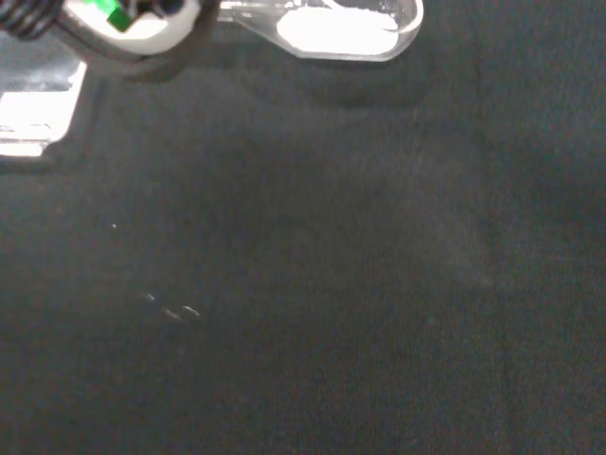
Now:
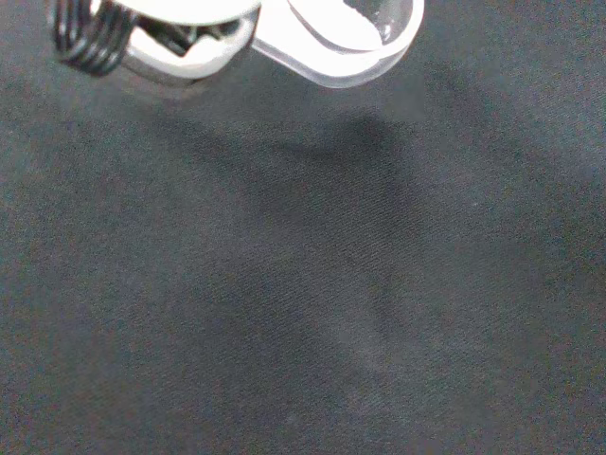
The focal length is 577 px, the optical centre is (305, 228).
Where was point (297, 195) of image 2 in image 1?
[412, 158]
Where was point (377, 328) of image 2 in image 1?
[490, 252]
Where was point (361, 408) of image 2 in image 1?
[485, 311]
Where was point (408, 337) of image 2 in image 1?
[517, 256]
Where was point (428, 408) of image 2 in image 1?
[539, 307]
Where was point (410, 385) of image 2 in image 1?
[523, 292]
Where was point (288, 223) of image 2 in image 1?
[407, 180]
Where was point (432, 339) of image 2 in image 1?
[537, 256]
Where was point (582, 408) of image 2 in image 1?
out of view
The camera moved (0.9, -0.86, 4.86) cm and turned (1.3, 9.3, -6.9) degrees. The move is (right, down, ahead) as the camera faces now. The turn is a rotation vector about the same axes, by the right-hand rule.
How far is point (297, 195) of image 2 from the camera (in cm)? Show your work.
Match in image 1: (412, 158)
Lens distortion: small
Without the rotation = (412, 158) rotated by (-1.3, -9.3, 6.9) degrees = (324, 180)
Disparity in x = 324 − 297 = 27 px
Pixels from centre = 324 − 305 = 19 px
Depth = (focal length × move right − pixels from centre × move ahead) ÷ disparity = (577 × 0.9 − 19 × 4.86) ÷ 27 = (519.3 − 92.34) ÷ 27 = 426.96 ÷ 27 = 15.8 cm
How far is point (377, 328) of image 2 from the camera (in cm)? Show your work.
Match in image 1: (490, 252)
Lens distortion: small
Without the rotation = (490, 252) rotated by (-1.3, -9.3, 6.9) degrees = (387, 280)
Disparity in y = 280 − 328 = -48 px
Pixels from centre = 280 − 228 = 52 px
Depth = (focal length × move down − pixels from centre × move ahead) ÷ disparity = (577 × (-0.86) − 52 × 4.86) ÷ (-48) = (-496.22 − 252.72) ÷ (-48) = -748.94 ÷ (-48) = 15.6 cm
